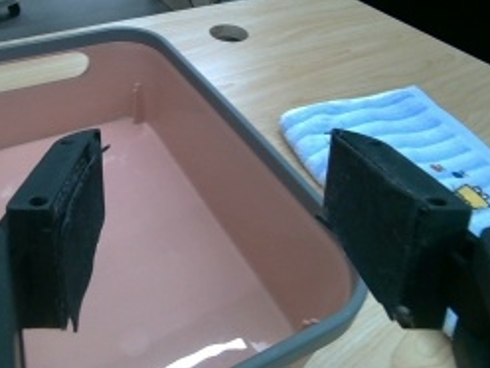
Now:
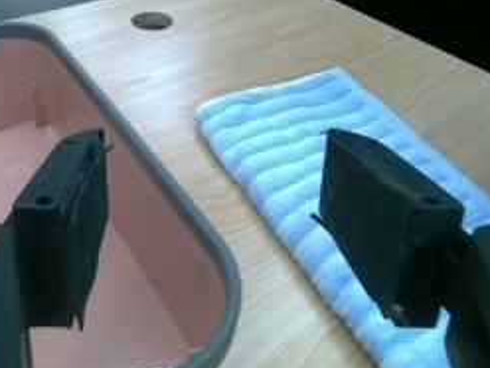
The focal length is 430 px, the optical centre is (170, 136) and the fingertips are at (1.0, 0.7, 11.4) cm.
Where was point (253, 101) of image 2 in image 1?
[334, 113]
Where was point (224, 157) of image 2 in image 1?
[309, 161]
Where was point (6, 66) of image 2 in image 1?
[117, 65]
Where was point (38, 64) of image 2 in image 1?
[146, 65]
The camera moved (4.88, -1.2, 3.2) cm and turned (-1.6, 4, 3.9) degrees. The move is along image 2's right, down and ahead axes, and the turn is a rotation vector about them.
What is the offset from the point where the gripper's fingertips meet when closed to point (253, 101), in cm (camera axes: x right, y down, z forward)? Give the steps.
Same point in image 1: (334, 113)
Lens distortion: small
Without the rotation = (334, 113) rotated by (1.6, -4, -3.9) degrees = (299, 92)
Disparity in x = 299 - 253 = 46 px
Pixels from centre = 299 - 170 = 129 px
Depth = (focal length * move right - pixels from centre * move ahead) / disparity = (430 * 4.88 - 129 * 3.2) / 46 = (2098.4 - 412.8) / 46 = 1685.6 / 46 = 36.6 cm
Right of the camera = (x - centre x) * depth / focal length = (253 - 170) * 36.6 / 430 = 7.1 cm
Down from the camera = (y - centre y) * depth / focal length = (101 - 136) * 36.6 / 430 = -3.0 cm
From the fingertips = (right, down, depth) - fingertips = (7.1, -3.0, 36.6) - (1.0, 0.7, 11.4) = (6.1, -3.7, 25.2) cm
Is that point where the fingertips would close? no
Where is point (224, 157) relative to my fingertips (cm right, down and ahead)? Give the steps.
Same point in image 1: (309, 161)
Lens distortion: small
Without the rotation = (309, 161) rotated by (1.6, -4, -3.9) degrees = (277, 140)
Disparity in x = 277 - 224 = 53 px
Pixels from centre = 277 - 170 = 107 px
Depth = (focal length * move right - pixels from centre * move ahead) / disparity = (430 * 4.88 - 107 * 3.2) / 53 = (2098.4 - 342.4) / 53 = 1756 / 53 = 33.1 cm
Right of the camera = (x - centre x) * depth / focal length = (224 - 170) * 33.1 / 430 = 4.2 cm
Down from the camera = (y - centre y) * depth / focal length = (157 - 136) * 33.1 / 430 = 1.6 cm
From the fingertips = (right, down, depth) - fingertips = (4.2, 1.6, 33.1) - (1.0, 0.7, 11.4) = (3.2, 0.9, 21.7) cm
Is that point where the fingertips would close? no
